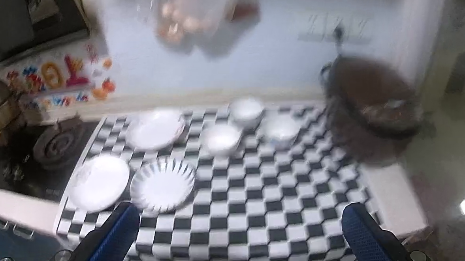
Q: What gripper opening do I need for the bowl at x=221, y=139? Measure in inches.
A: approx. 4.4 inches
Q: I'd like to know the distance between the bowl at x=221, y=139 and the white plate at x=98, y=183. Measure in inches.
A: approx. 15.5 inches
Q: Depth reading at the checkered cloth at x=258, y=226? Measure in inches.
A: approx. 20.9 inches
